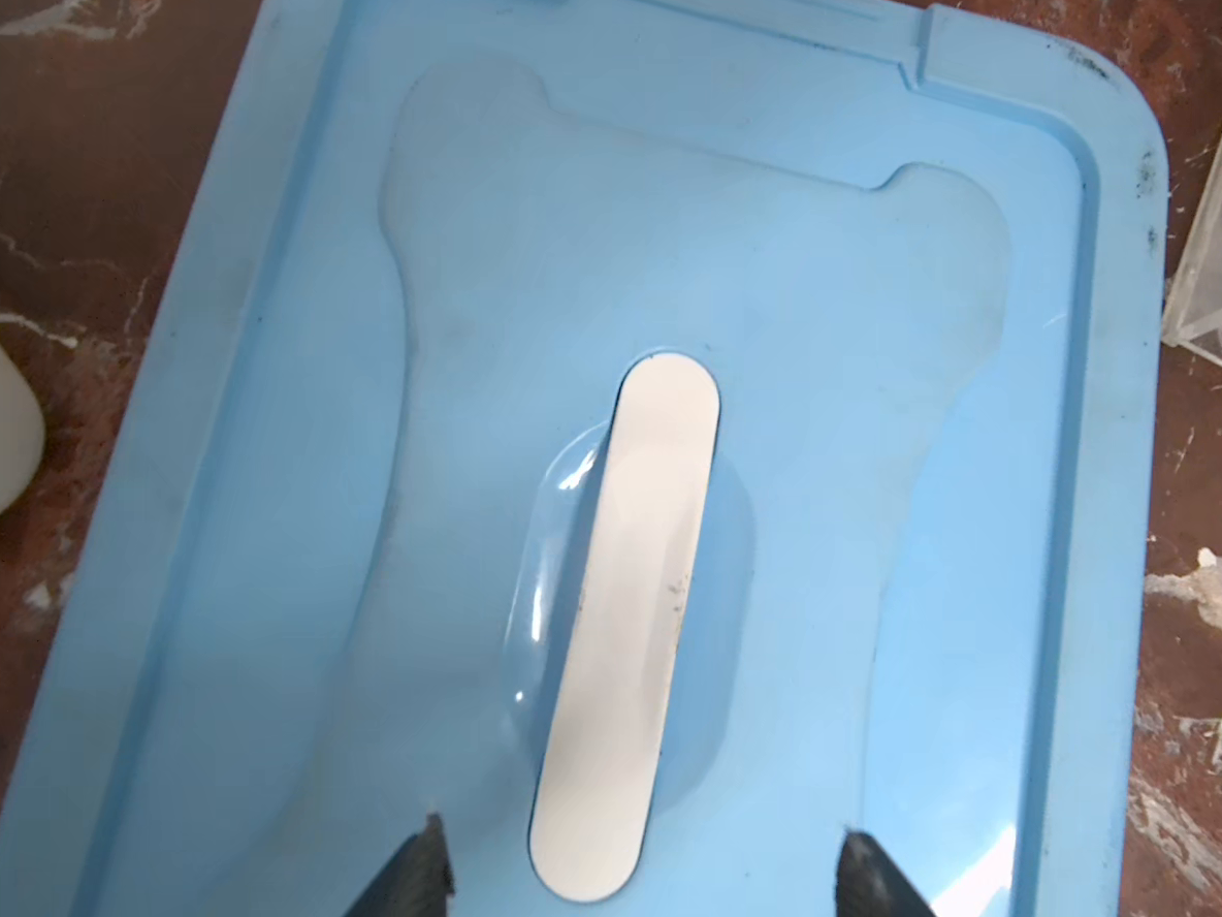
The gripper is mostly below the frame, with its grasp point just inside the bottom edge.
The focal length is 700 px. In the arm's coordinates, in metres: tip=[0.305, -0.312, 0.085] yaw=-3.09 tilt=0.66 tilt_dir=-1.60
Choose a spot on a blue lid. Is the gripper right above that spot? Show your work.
Blue lid: pixel (834, 399)
Going straight down, the gripper lands at: (618, 778)
Offset right in the picture ~ 0.054 m
Offset up in the picture ~ 0.082 m
Picture right, in the arm's axes = (cos(yaw), sin(yaw)) = (cos(-3.09), sin(-3.09)) = (-0.999, -0.052)
Picture up, in the arm's axes = (-sin(yaw), cos(yaw)) = (0.052, -0.999)
Move = offset right * picture right + offset up * picture up = 0.054 * (-0.999, -0.052) + 0.082 * (0.052, -0.999) = (-0.050, -0.085) m
Target = tip + move = (0.305, -0.312) + (-0.050, -0.085) = (0.255, -0.397) m
Length of the move = sqrt((-0.050)**2 + (-0.085)**2) = 0.099 m
Lined up (within 0.02 m)? 0.099 >= 0.02, so no
